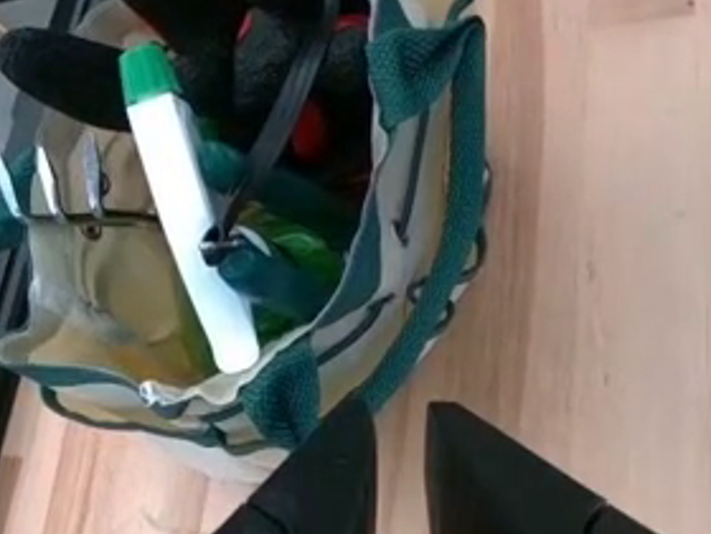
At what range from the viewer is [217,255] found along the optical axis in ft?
0.713

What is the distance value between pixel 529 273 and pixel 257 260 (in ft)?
0.570

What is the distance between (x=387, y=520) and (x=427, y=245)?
13.4 cm

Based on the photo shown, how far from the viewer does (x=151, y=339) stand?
0.871 feet

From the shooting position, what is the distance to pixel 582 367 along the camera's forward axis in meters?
0.336

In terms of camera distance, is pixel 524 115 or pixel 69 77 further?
pixel 524 115

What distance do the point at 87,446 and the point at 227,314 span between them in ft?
0.730

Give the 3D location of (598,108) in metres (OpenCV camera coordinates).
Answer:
(0.110, -0.072, 0.380)

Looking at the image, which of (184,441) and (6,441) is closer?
(184,441)

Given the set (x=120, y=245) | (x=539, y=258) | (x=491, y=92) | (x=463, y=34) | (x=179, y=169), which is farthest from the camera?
(x=491, y=92)

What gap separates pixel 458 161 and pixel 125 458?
0.236 m

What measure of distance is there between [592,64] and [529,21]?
0.043 m

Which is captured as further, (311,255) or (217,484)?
(217,484)

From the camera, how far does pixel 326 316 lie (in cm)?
23.0

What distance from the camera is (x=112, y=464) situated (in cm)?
40.0

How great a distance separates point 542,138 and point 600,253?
0.065m

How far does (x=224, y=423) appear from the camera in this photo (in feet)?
0.789

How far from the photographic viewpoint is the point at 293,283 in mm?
230

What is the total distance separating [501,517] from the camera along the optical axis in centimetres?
7.2

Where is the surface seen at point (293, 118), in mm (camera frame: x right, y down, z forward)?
(-18, -42, 234)

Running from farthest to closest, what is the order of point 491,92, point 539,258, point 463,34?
point 491,92, point 539,258, point 463,34

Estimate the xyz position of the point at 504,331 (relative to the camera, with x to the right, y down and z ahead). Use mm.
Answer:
(63, 28, 355)

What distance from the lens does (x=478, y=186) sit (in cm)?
26.4
